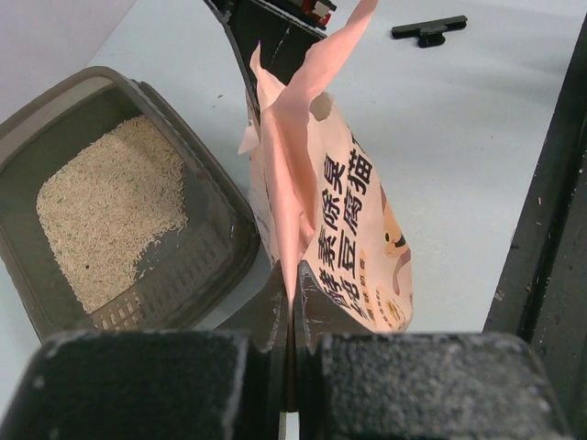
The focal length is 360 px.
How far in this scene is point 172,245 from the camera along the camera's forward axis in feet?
1.489

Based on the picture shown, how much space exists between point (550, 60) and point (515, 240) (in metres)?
0.254

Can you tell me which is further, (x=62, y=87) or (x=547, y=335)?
(x=62, y=87)

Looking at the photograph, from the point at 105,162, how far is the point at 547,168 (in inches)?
22.95

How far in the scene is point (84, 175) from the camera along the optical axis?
51.8 centimetres

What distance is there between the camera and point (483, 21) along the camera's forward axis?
19.61 inches

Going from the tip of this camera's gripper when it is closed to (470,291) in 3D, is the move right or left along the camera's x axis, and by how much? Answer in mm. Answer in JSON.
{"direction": "right", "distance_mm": 188}

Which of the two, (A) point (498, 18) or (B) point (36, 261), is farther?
(A) point (498, 18)

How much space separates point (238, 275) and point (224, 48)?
0.395 m

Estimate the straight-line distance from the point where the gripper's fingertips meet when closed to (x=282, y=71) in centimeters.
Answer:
15.8

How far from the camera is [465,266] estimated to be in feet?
1.278

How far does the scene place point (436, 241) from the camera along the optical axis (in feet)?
1.326

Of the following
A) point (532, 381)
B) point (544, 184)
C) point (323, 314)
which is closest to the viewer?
point (532, 381)

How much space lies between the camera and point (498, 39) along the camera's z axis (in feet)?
1.588

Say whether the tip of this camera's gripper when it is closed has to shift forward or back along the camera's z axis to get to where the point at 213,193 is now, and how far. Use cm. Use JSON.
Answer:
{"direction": "forward", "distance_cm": 22.7}

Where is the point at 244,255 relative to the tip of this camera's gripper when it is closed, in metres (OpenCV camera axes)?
(-0.051, 0.015, 0.212)

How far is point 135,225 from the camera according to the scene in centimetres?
47.1

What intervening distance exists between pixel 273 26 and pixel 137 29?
20.39 inches

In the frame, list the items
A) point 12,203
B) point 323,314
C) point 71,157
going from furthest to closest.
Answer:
point 71,157
point 12,203
point 323,314

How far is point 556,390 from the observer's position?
0.331 meters

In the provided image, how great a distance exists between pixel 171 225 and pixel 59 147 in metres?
0.210

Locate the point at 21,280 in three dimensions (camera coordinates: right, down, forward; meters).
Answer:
(-0.299, 0.063, 0.385)

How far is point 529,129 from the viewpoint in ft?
1.416

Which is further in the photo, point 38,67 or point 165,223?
point 38,67

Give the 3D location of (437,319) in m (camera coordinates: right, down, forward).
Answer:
(0.148, 0.102, 0.375)

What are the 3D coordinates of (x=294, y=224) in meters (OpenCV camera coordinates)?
(-0.001, 0.000, 0.132)

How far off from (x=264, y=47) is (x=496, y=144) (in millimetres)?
329
